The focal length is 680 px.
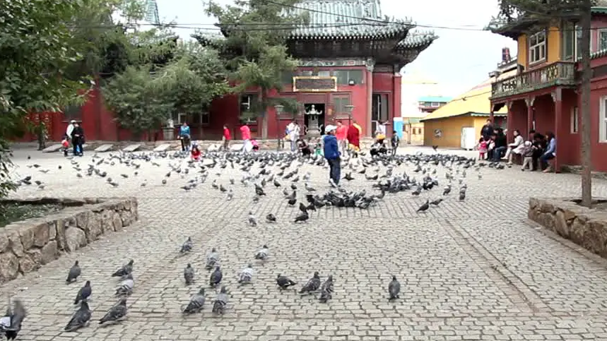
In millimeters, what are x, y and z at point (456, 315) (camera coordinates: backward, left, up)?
(-5983, -1372, -1296)

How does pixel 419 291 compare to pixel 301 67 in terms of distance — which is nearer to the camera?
pixel 419 291

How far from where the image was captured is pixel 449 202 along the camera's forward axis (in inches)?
566

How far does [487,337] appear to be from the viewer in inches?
210

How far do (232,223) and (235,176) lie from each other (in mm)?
9283

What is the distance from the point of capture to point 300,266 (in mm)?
8147

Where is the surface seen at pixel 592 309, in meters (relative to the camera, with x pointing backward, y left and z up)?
(-6.04, -2.64, -1.27)

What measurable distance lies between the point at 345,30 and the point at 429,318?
119 ft

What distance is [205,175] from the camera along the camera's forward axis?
61.7ft

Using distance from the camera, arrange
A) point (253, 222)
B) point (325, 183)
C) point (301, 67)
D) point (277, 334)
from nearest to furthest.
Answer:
point (277, 334), point (253, 222), point (325, 183), point (301, 67)

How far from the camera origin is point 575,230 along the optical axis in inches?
368

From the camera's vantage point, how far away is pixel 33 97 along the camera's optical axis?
867 cm

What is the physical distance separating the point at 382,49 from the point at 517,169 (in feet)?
60.2

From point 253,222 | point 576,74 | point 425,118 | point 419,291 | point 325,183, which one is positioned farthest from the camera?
point 425,118

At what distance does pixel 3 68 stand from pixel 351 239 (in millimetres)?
5080

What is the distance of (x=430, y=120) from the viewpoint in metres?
56.1

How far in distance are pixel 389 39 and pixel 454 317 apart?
117ft

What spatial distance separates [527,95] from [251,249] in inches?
747

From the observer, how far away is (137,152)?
37.5 m

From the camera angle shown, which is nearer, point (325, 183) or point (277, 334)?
point (277, 334)

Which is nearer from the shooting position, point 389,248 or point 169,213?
point 389,248

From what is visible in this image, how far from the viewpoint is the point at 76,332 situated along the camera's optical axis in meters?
5.65

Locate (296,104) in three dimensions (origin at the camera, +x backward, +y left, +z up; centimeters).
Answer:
(-3986, 39, 380)
